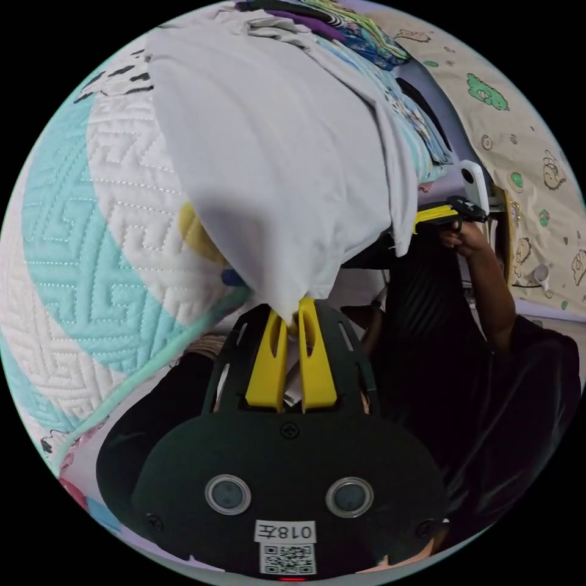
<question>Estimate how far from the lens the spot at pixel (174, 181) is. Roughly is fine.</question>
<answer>3 in</answer>
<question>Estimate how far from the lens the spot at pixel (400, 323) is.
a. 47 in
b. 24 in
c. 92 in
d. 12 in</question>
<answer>d. 12 in</answer>
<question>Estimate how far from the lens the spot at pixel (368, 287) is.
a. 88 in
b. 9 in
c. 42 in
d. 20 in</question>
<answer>c. 42 in</answer>
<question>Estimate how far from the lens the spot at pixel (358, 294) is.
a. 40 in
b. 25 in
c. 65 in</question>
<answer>a. 40 in</answer>
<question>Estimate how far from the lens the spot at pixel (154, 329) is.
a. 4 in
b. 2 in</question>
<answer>a. 4 in</answer>
